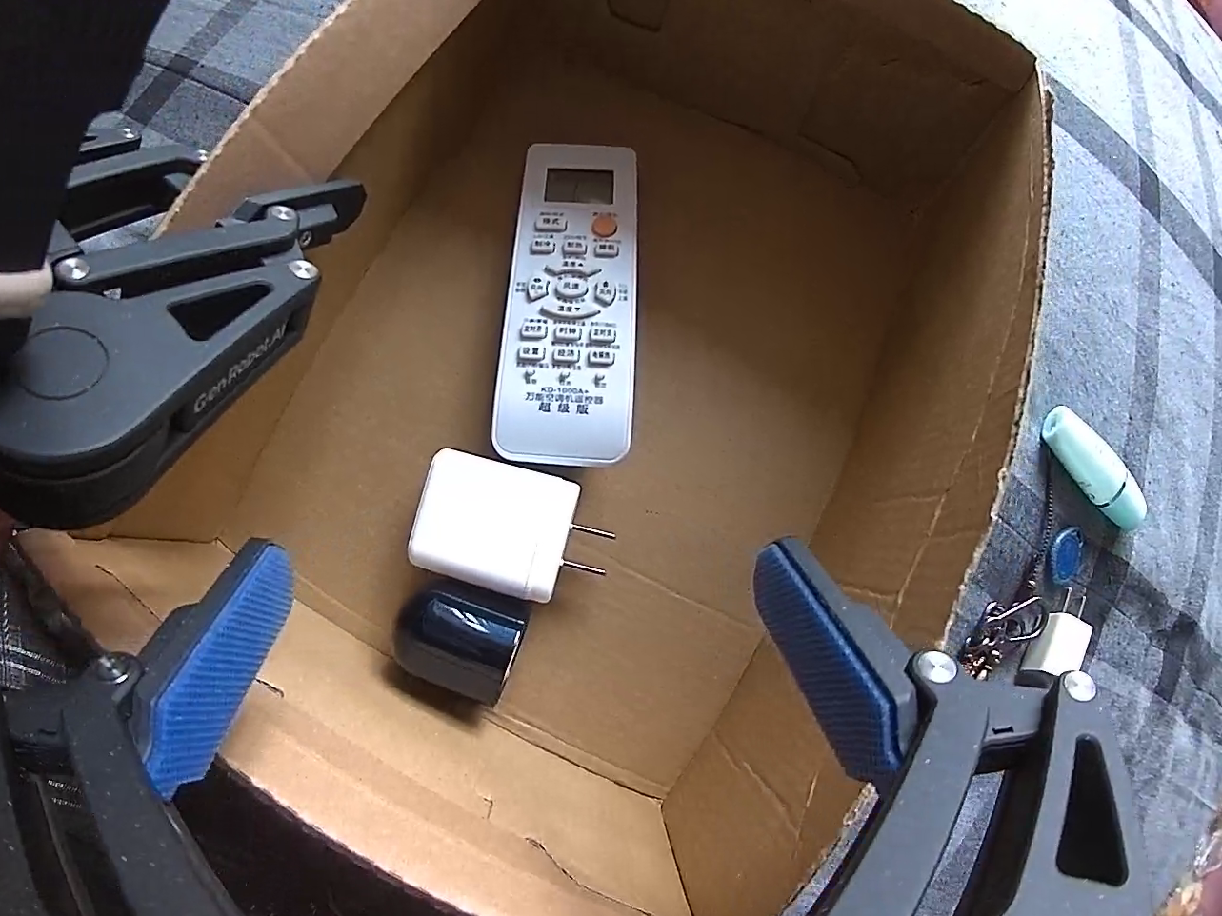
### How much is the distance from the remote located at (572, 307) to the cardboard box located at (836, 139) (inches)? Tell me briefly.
Estimated: 5.8 inches.

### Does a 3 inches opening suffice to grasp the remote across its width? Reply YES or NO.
YES.

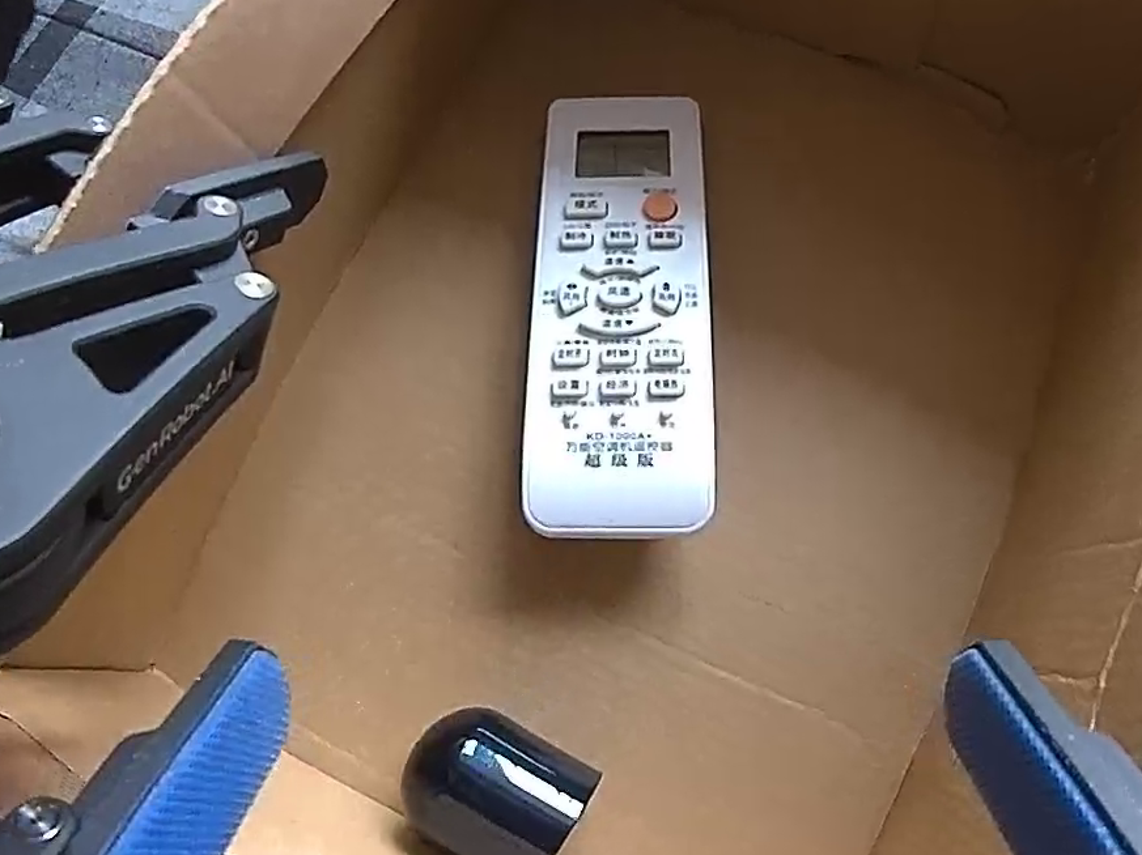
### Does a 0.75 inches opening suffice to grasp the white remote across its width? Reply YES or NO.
NO.

